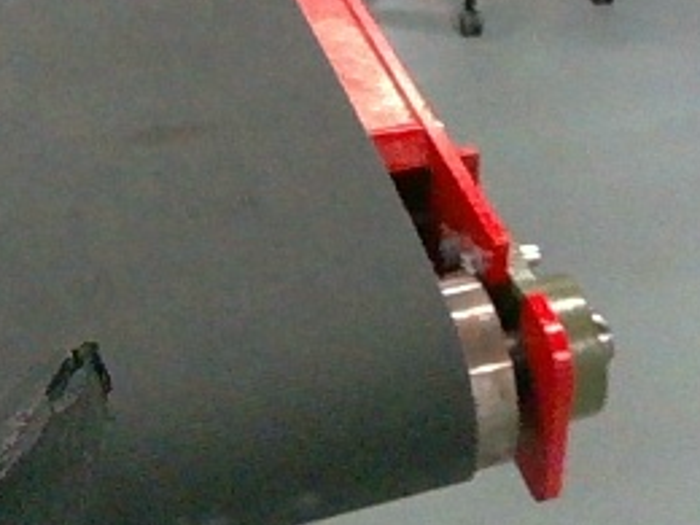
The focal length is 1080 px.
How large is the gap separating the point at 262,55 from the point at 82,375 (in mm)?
561

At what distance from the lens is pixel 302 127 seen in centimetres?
57.1

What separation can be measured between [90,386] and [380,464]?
35.4 cm

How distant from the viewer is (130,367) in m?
0.436

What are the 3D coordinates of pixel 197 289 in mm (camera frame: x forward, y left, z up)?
(468, 63, -10)

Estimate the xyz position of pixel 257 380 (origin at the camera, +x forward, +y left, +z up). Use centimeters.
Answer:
(43.5, 3.5, -4.5)

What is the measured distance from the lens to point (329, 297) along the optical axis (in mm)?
463

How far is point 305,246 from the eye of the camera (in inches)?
19.26

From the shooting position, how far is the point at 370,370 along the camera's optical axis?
0.443m

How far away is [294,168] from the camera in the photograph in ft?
1.778

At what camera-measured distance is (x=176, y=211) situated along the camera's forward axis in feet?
1.689

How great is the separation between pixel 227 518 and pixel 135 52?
0.322 m

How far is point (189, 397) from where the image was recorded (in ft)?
1.407

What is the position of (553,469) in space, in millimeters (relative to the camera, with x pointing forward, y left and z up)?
(462, -86, -86)

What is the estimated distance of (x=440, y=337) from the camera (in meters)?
0.453
